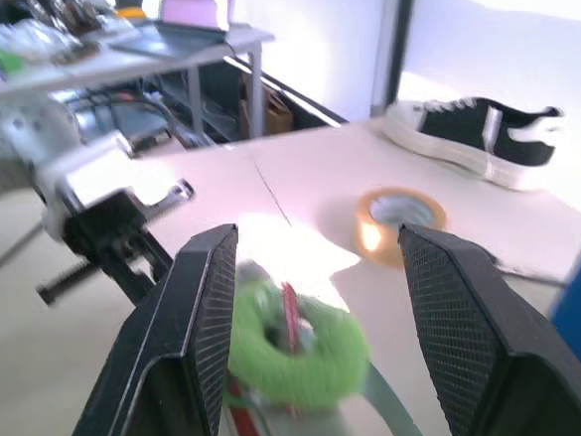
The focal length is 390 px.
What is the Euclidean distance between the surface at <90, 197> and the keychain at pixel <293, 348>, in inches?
5.5 inches
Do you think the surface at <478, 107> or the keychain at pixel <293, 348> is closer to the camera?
the keychain at pixel <293, 348>
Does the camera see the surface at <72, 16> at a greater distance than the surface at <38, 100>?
yes
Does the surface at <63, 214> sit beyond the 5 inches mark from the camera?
yes
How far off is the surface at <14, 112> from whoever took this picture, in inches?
9.2 inches
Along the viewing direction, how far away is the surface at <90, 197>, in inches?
8.6 inches
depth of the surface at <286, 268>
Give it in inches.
17.6 inches
